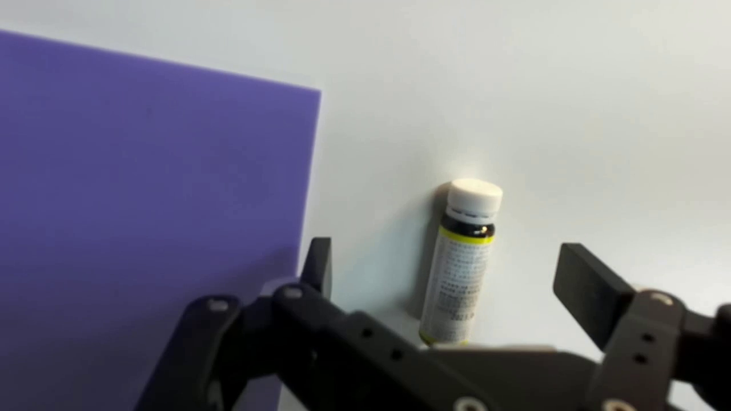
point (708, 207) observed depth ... 9.2 inches
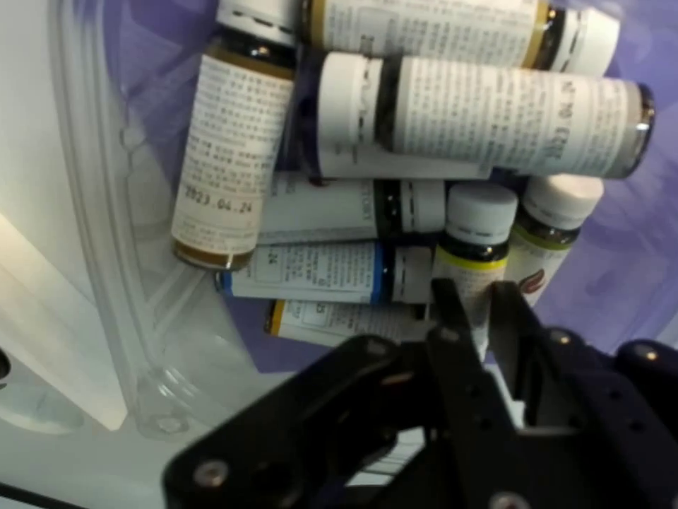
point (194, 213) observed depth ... 5.4 inches
